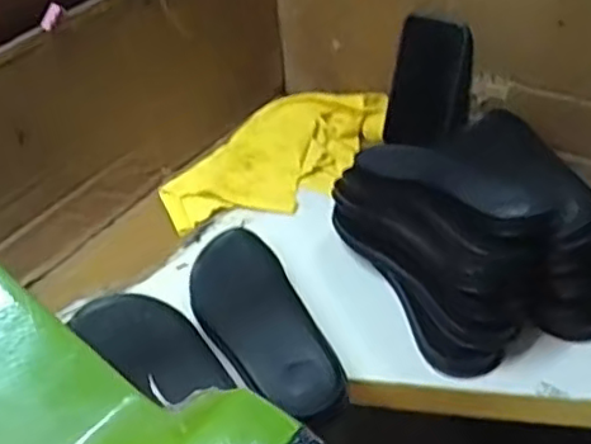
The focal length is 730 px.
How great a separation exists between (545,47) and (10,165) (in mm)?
593

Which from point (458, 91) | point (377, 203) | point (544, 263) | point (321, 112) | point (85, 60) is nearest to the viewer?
point (544, 263)

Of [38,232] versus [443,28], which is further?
[443,28]

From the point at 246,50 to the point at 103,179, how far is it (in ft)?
0.954

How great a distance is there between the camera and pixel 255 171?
910 millimetres

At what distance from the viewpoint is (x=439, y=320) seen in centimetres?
65.0

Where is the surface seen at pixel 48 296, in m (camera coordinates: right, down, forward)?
(-0.258, 0.077, 0.766)

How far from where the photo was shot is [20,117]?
0.739 m

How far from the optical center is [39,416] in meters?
0.249

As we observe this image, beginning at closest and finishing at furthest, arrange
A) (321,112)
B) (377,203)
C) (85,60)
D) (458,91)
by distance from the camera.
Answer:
(377,203)
(85,60)
(458,91)
(321,112)

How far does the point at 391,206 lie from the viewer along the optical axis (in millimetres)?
684

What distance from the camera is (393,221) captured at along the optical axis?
676 millimetres

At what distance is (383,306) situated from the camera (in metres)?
0.724

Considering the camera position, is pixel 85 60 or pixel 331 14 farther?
pixel 331 14

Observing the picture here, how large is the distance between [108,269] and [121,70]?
0.752ft

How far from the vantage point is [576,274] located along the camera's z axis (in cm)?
63.3

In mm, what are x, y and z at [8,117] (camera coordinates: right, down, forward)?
(-291, -106, 726)

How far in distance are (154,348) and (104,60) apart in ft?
1.131

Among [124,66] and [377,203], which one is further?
[124,66]

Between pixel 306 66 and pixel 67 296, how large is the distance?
0.467 meters

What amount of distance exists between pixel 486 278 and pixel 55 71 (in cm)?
48.2

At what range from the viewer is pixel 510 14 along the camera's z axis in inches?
31.94

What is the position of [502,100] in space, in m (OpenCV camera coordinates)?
(0.243, -0.142, 0.849)
